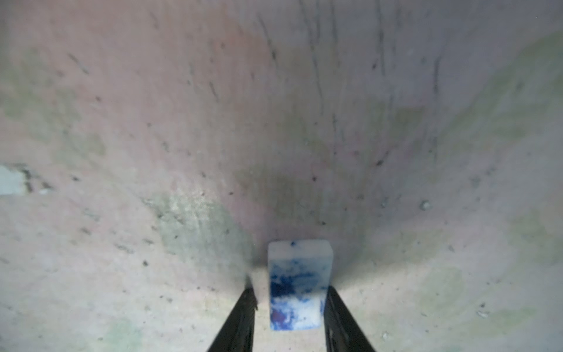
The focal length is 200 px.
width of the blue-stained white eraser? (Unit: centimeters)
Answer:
2.4 cm
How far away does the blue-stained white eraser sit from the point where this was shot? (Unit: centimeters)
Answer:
7.6 cm
